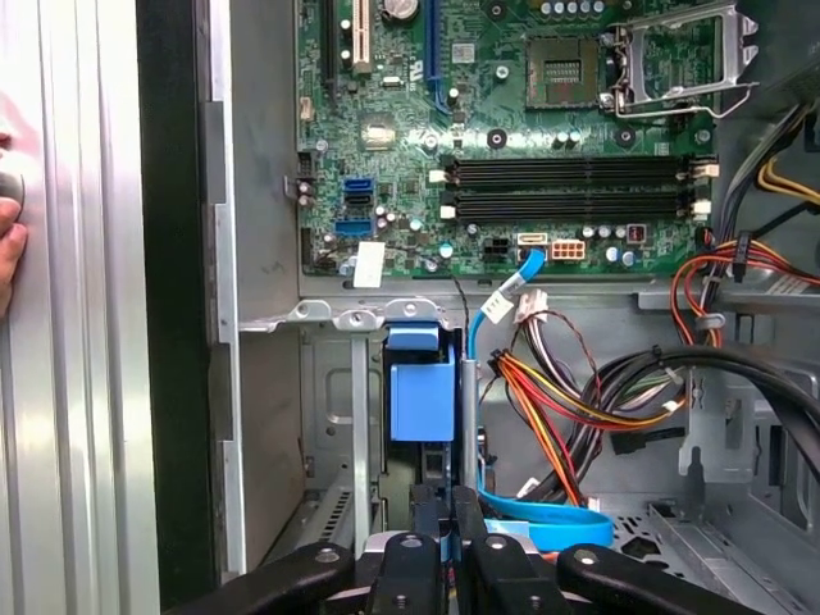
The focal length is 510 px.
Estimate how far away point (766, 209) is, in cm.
30.6
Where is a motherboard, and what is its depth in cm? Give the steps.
Location: (465, 141)
Endpoints: (299, 139), (713, 139)
Span in pixels = 713 - 299 = 414 px
True span ≈ 24.7 cm
Distance = focal length × true span / span in pixels = 510 × 24.7 / 414 = 30.4 cm
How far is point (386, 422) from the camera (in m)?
0.176
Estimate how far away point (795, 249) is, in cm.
30.7
